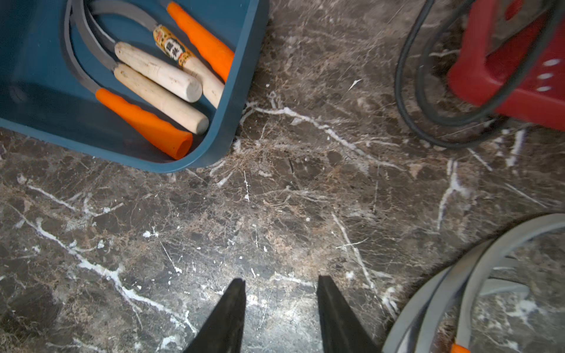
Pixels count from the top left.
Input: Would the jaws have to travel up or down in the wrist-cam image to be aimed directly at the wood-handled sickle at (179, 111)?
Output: Up, toward the wood-handled sickle at (179, 111).
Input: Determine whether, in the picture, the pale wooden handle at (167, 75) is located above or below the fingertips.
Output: In the picture, the pale wooden handle at (167, 75) is above the fingertips.
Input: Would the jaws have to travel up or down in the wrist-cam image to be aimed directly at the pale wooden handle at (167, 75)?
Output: Up, toward the pale wooden handle at (167, 75).
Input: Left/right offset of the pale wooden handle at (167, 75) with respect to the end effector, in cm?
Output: 12.1 cm to the left to line up with the pale wooden handle at (167, 75).
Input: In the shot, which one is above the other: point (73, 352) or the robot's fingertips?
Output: In the shot, the robot's fingertips are above point (73, 352).
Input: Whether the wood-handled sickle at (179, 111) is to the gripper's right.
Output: No.
